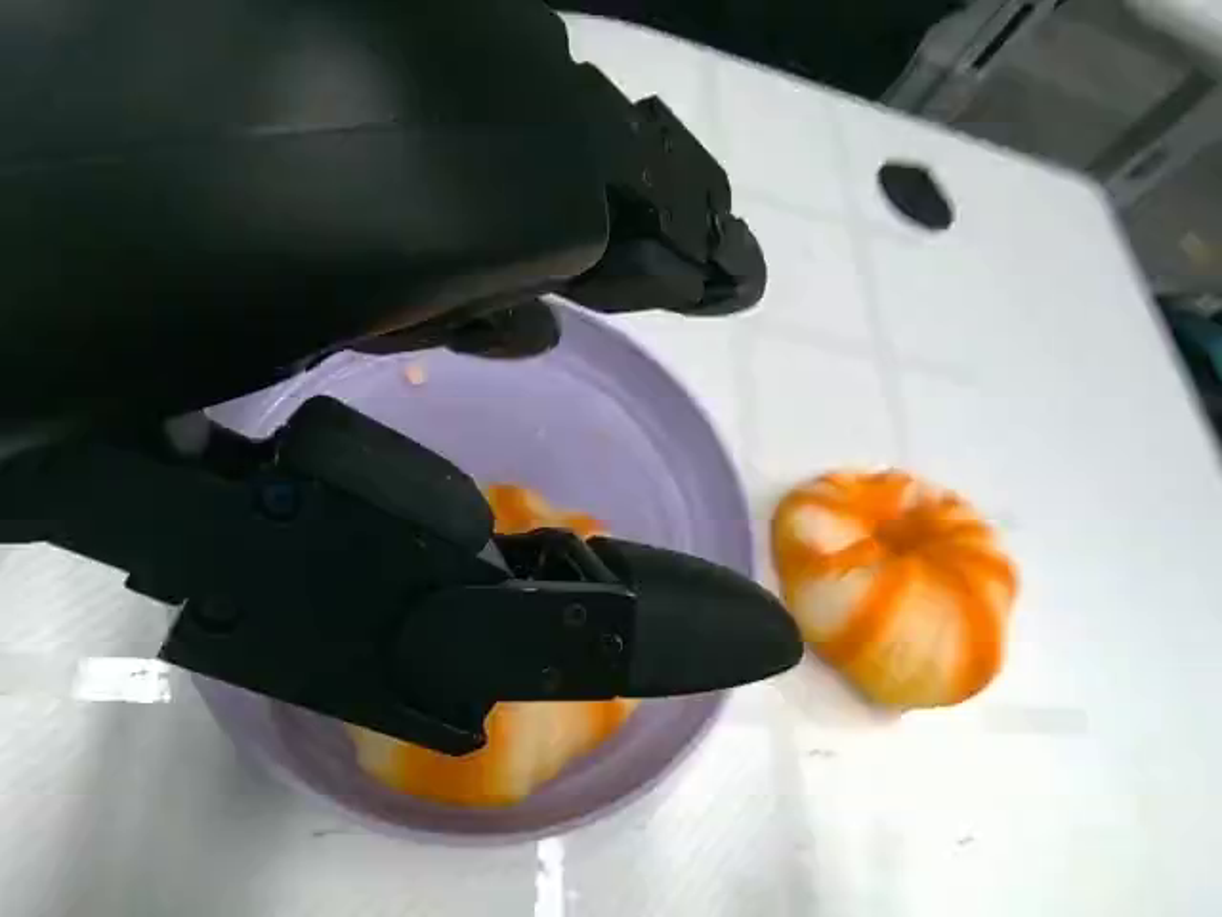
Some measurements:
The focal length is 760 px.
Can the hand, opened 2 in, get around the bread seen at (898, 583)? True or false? False.
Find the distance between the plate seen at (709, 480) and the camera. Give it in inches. Approximately 11.7 in.
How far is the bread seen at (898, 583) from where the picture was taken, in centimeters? I'd say 28.0 cm.
